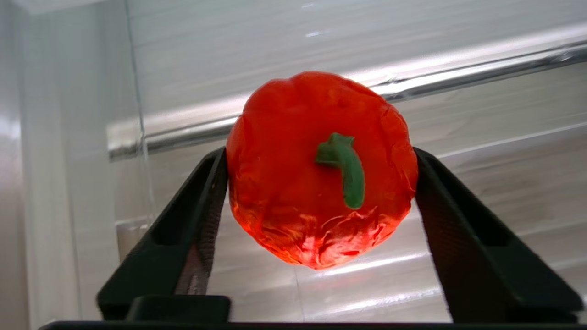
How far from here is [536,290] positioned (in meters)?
0.066

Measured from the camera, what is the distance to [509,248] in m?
0.075

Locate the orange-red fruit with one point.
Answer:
[321, 169]

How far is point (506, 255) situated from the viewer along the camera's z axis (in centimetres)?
7.3

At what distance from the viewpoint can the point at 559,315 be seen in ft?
0.209
